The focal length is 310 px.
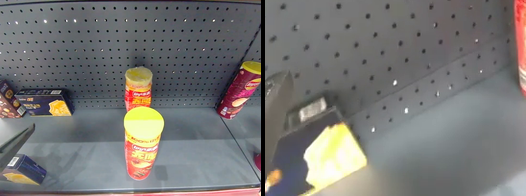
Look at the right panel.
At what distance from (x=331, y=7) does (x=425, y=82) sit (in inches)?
6.54

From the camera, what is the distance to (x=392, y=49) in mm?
379

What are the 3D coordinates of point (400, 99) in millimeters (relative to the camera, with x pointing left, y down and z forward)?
(-7, 2, 424)

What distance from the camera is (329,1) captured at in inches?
12.47

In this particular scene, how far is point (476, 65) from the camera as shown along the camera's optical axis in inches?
17.59

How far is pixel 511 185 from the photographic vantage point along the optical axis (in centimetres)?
33.2

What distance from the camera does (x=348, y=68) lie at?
1.206 feet

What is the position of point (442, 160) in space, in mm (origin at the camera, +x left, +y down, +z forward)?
(-57, 76, 379)

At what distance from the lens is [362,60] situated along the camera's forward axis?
37.0cm

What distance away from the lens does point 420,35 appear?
38.5 centimetres

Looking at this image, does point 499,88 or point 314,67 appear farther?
point 499,88

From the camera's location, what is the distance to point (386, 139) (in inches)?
16.84

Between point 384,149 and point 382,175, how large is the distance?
0.132 ft

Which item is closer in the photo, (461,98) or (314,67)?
(314,67)

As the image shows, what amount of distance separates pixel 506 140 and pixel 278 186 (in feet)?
0.90

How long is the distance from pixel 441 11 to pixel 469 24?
0.157ft

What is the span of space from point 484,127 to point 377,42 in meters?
0.17

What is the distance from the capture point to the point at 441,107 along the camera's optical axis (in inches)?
17.55

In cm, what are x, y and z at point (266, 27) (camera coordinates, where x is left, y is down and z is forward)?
(12.6, -6.9, 30.3)

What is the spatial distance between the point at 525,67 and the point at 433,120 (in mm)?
134
